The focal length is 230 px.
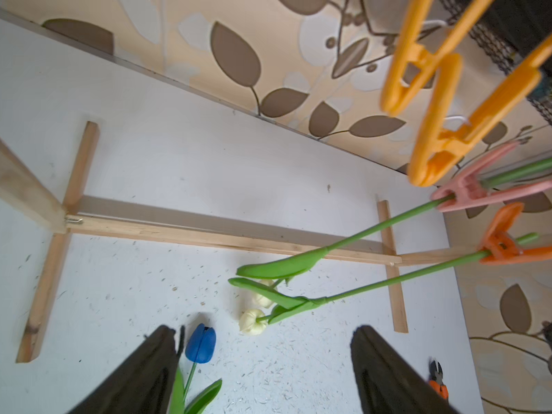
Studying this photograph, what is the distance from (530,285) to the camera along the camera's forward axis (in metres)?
0.607

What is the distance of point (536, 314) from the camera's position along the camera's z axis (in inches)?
23.17

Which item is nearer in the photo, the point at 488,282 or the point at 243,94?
the point at 243,94

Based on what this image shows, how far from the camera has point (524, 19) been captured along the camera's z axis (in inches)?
6.82

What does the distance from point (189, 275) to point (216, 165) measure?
18.0 centimetres

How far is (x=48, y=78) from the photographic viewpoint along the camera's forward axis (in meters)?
0.316

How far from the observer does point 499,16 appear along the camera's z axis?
17.3 centimetres

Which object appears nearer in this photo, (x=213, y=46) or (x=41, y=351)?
(x=41, y=351)

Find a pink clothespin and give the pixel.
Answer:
[466,189]

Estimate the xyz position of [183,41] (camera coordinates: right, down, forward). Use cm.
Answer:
(-15.1, -25.1, 36.5)

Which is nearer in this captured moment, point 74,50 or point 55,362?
point 55,362

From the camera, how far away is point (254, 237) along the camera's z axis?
0.402m

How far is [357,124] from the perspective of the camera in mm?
526

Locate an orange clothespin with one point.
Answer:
(501, 247)

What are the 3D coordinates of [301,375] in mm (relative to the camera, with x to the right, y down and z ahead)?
(40, 257, 378)

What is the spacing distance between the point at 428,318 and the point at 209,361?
519 mm

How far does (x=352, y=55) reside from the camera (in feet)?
1.256

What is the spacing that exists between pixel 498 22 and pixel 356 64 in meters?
0.243

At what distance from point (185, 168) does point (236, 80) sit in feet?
0.609
